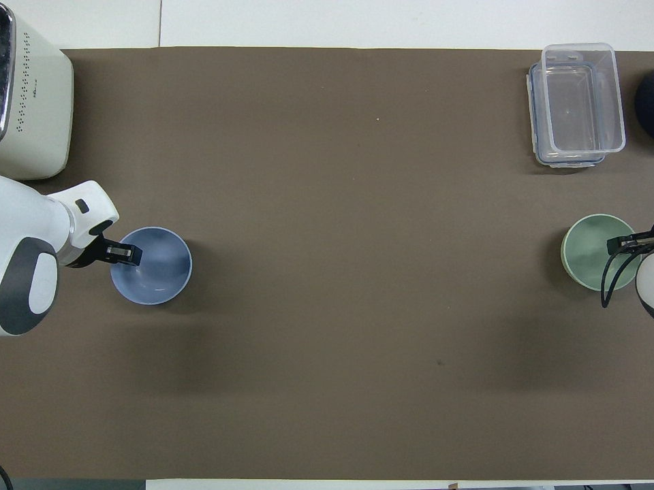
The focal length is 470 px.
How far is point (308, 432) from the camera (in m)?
0.819
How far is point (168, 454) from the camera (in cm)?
81.4
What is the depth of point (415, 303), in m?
0.847
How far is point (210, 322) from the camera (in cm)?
84.4
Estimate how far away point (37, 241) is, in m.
0.529
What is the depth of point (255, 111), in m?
0.889
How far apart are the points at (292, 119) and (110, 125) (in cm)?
34.5
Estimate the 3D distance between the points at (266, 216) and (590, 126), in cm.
63.4
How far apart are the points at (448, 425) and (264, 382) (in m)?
0.333
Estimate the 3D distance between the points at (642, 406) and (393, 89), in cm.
72.9
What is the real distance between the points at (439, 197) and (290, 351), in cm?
39.3
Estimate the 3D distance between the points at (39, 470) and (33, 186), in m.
0.507
